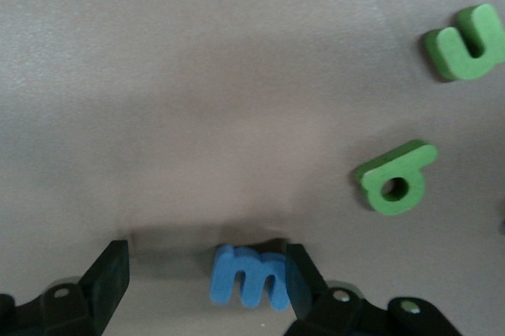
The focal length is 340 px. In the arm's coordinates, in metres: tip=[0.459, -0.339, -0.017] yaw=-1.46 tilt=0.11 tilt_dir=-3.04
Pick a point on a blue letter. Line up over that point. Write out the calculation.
Blue letter: at (249, 276)
Where the gripper would land: (207, 266)
Error right in the picture ≈ 0.020 m
Error up in the picture ≈ 0.007 m, after correcting for the viewing angle (in raw pixels, the point is below the landing spot)
Picture right, in the arm's axes = (cos(yaw), sin(yaw)) = (cos(-1.46), sin(-1.46)) = (0.111, -0.994)
Picture up, in the arm's axes = (-sin(yaw), cos(yaw)) = (0.994, 0.111)
Move = error right × picture right + error up × picture up = 0.020 × (0.111, -0.994) + 0.007 × (0.994, 0.111) = (0.009, -0.019) m
Goal = tip + move = (0.459, -0.339) + (0.009, -0.019) = (0.468, -0.358) m
Distance to move = √(0.009² + (-0.019)²) = 0.021 m
Lined up before the move (within 0.02 m)? 0.021 ≥ 0.02, so no
